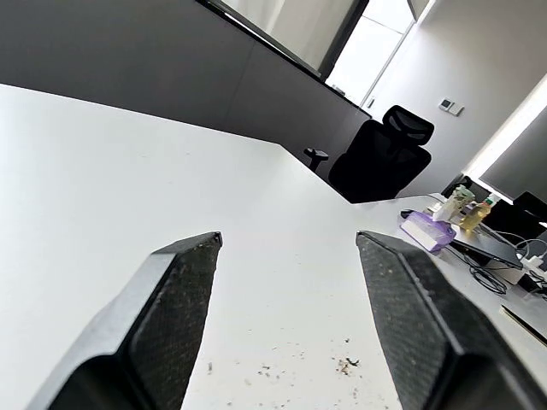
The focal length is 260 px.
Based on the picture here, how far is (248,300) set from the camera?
0.236m

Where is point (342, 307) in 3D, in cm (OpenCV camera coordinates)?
(6.7, 9.8, 29.5)

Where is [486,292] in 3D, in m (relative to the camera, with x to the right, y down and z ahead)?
(0.480, 0.167, 0.613)

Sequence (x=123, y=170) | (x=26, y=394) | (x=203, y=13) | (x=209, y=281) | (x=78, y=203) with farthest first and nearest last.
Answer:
(x=203, y=13), (x=123, y=170), (x=78, y=203), (x=26, y=394), (x=209, y=281)

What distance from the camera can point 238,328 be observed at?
208 mm

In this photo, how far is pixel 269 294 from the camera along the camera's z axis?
254mm

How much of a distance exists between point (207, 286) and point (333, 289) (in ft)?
0.821

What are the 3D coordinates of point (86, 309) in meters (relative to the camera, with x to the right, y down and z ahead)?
(-0.124, 0.056, 0.165)

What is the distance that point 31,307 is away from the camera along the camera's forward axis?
0.150 meters

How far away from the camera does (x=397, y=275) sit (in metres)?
0.069

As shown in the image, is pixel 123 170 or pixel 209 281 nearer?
pixel 209 281

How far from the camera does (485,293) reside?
1.999 feet

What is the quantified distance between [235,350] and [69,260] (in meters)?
0.135

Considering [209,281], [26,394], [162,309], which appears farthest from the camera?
[26,394]

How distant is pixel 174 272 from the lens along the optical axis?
0.068m

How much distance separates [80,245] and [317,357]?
0.210 meters

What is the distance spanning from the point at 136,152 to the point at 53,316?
24.4cm

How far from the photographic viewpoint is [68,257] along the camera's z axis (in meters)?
0.186

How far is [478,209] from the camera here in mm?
1080

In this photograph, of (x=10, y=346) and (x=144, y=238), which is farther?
(x=144, y=238)

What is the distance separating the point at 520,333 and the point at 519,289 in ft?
1.329

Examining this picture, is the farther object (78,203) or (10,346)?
(78,203)
